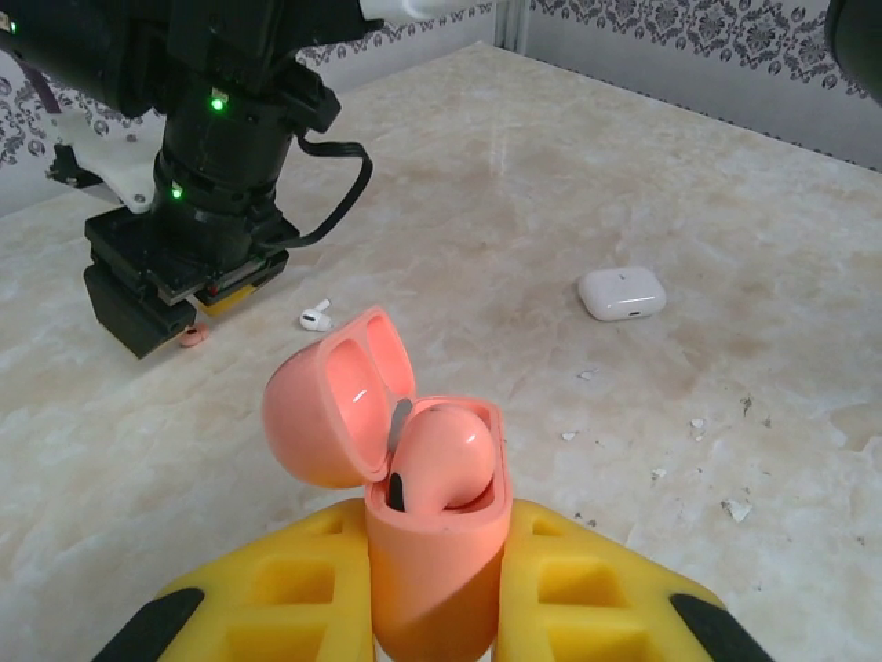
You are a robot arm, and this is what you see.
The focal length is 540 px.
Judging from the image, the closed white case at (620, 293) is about 5.9 cm long.
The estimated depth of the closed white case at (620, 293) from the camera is 39.0 cm.
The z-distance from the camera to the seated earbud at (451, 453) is 7.6 cm.
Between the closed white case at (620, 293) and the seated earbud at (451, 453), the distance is 34.4 cm.
